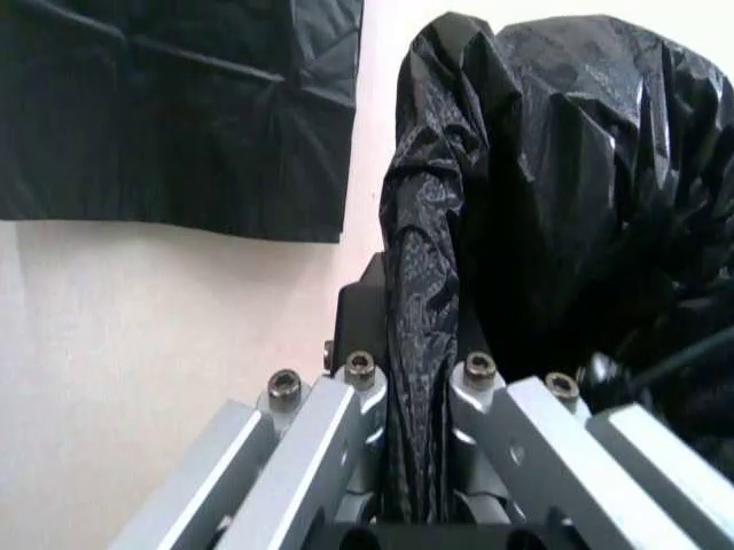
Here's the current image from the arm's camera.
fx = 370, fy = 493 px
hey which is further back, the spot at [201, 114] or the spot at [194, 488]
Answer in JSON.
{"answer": "spot at [201, 114]"}
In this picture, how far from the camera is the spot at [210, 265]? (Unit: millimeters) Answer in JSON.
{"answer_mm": 400}
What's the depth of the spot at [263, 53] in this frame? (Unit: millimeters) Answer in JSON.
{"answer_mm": 343}
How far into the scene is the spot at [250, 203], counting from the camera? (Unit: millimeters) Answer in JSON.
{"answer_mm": 370}
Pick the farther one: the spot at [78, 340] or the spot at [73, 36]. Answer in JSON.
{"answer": "spot at [78, 340]"}
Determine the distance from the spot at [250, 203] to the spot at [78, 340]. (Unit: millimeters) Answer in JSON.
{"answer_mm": 192}
